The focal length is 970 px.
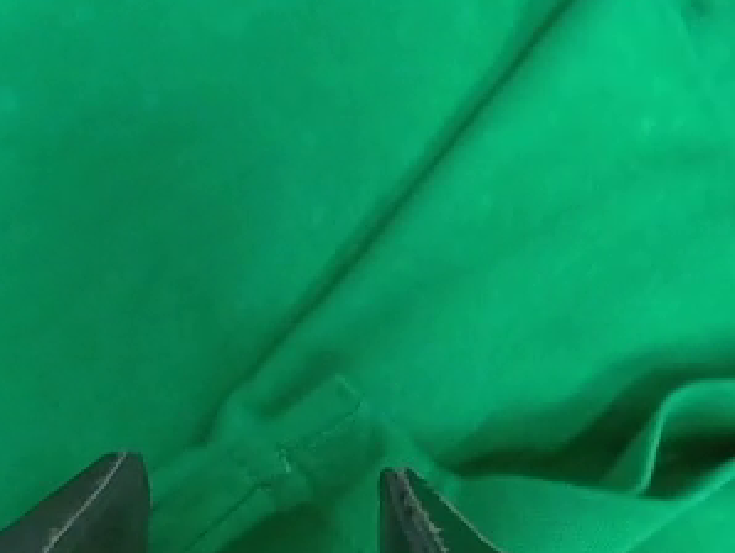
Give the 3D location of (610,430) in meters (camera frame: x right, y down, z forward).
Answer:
(0.047, 0.030, 0.192)

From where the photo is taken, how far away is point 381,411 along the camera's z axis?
173mm

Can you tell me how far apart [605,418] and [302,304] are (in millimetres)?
66

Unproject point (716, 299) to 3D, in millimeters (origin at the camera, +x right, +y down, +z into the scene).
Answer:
(68, 5, 197)

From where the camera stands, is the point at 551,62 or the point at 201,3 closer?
the point at 201,3

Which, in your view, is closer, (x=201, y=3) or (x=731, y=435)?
(x=201, y=3)

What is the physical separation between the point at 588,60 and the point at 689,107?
22mm

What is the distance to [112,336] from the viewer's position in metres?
0.16

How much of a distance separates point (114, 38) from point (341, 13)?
3.8cm

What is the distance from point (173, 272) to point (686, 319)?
10.1cm

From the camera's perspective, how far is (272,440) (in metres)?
0.17

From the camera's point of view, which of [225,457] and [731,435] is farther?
[731,435]

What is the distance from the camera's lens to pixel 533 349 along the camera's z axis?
0.606ft

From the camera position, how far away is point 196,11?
0.514 ft

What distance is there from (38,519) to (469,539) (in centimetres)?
5.1

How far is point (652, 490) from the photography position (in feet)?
0.59

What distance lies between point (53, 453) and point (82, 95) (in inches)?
2.25

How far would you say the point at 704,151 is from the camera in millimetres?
188

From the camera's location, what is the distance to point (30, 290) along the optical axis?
0.15 m

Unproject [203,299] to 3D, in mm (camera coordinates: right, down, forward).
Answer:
(-28, 4, 161)

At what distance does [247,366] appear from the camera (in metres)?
0.17
